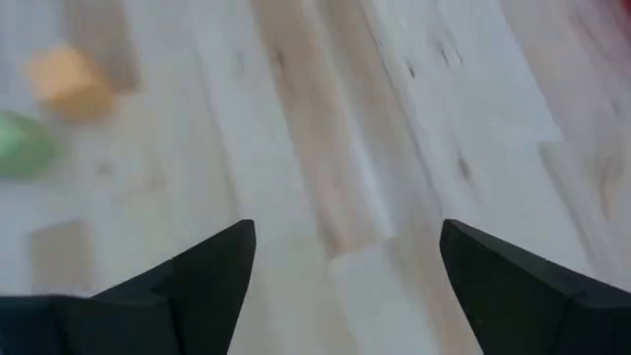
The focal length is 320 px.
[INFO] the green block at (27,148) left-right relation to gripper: left
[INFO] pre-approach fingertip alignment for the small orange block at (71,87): left: 15.6 centimetres and up: 4.2 centimetres
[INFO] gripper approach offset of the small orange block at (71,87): 9.5 centimetres
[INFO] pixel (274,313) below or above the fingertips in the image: below
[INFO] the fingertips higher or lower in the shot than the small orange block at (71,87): lower
